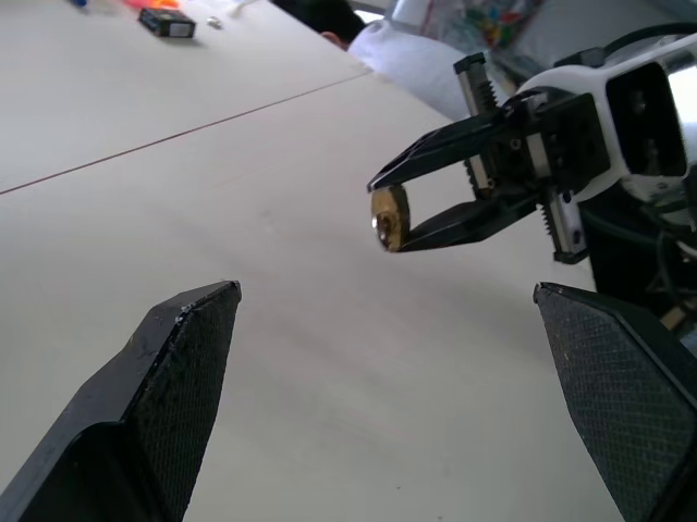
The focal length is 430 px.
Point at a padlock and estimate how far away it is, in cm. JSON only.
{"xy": [389, 218], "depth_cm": 16.8}
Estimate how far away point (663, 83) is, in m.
0.17
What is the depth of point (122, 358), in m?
0.07
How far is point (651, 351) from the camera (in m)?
0.07
